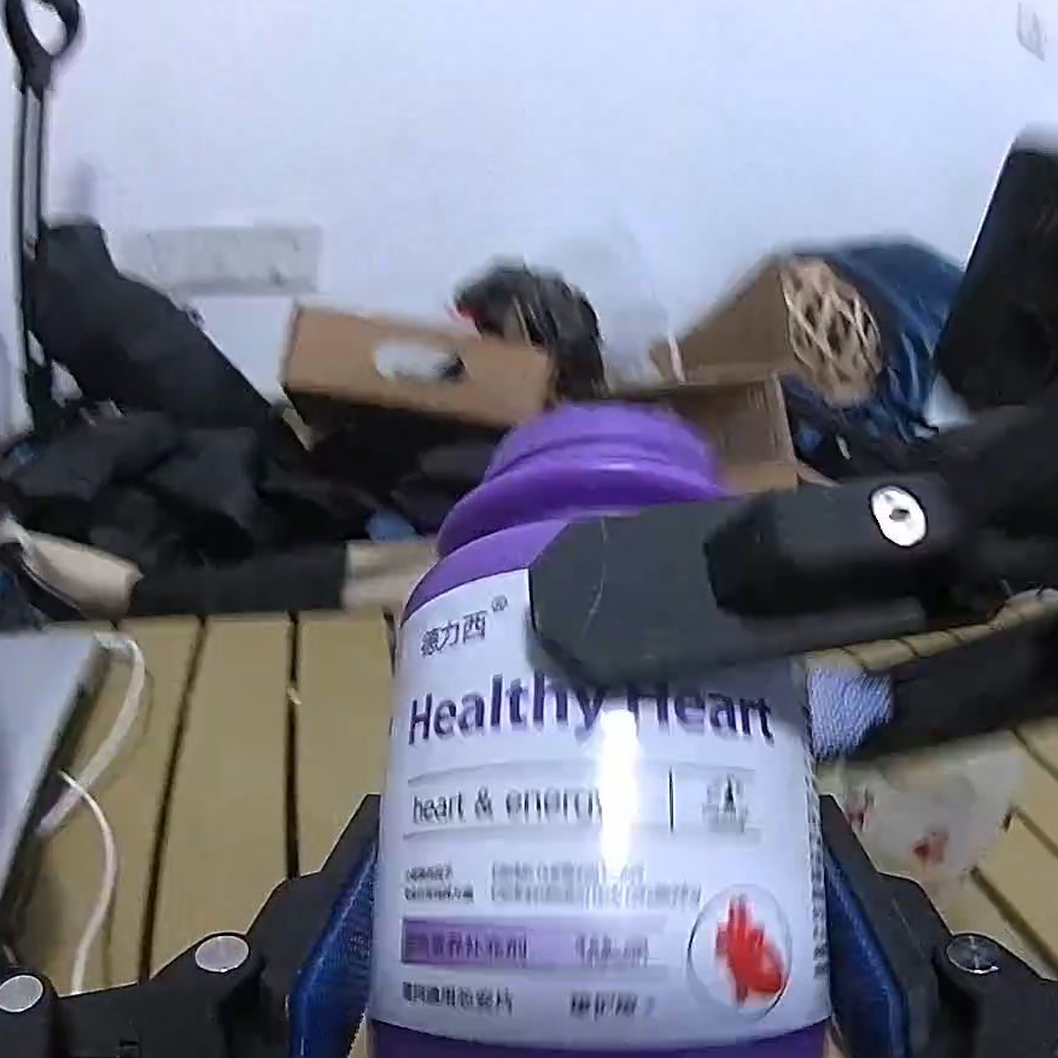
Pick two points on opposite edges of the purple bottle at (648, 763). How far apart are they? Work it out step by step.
Real size: about 5.5 cm
Edges: (390, 763), (808, 763)
Apparent size = 808 - 390 = 418 px
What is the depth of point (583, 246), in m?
0.825
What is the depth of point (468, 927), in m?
0.077
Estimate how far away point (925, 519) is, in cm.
6.8
